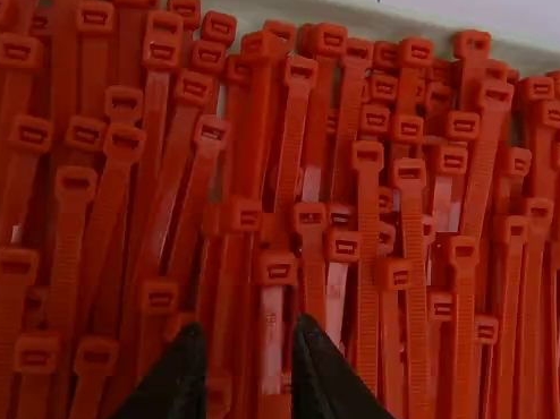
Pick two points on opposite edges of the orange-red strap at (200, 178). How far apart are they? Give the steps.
True size ≈ 4.3 cm
Opposite edges: (177, 282), (215, 117)
Apparent size = sqrt((215 - 177)^2 + (282 - 117)^2) = 169 px
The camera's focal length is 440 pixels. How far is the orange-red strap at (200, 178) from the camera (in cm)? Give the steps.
Depth = focal length * true size / apparent size = 440 * 4.3 / 169 = 11.2 cm
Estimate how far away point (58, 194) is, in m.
0.10
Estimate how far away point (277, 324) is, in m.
0.11
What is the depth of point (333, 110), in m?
0.13
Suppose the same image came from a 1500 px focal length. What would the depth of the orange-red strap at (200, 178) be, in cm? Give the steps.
Depth = focal length * true size / apparent size = 1500 * 4.3 / 169 = 38.2 cm
